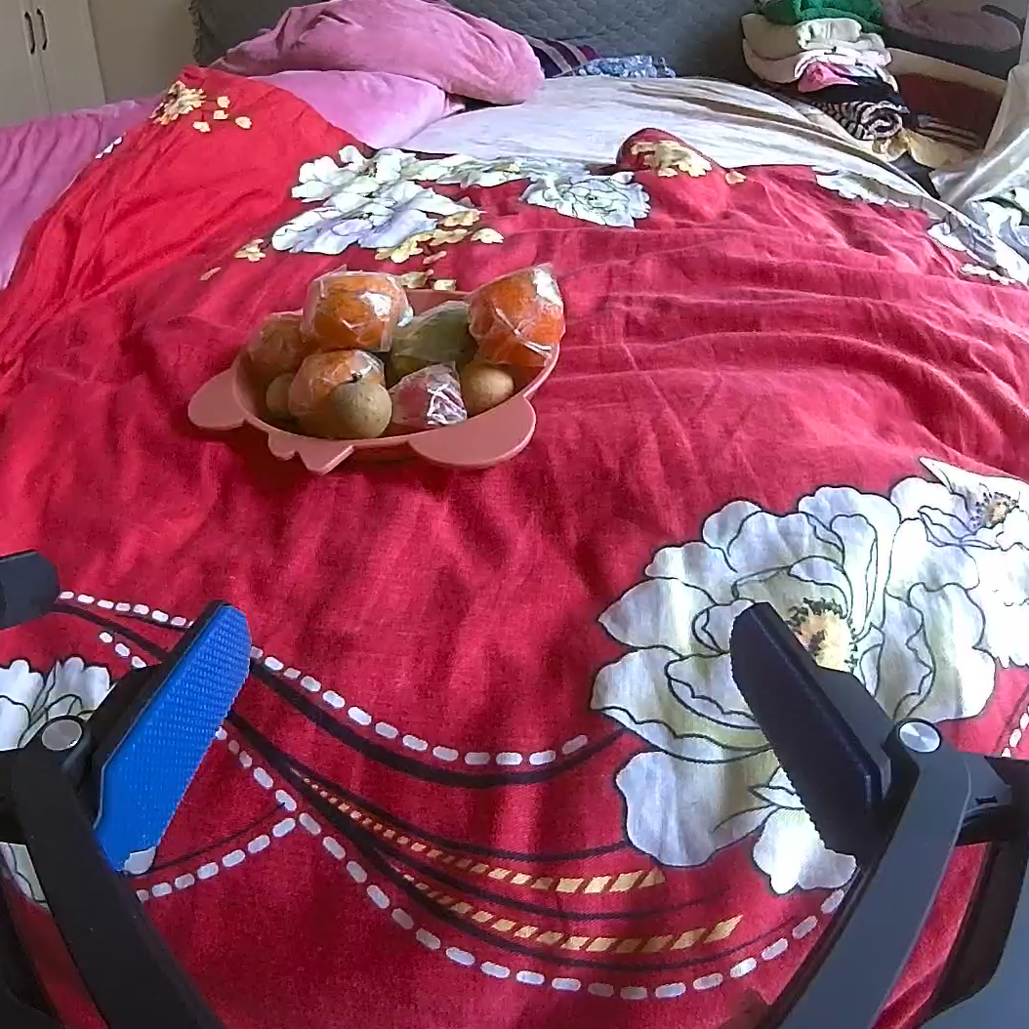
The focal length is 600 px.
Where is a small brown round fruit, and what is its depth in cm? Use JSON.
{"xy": [362, 409], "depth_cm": 21.4}
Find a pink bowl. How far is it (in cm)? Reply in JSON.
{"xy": [227, 404], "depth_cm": 24.8}
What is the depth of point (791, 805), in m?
0.112
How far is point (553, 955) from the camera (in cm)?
9.9
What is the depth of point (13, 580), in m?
0.115
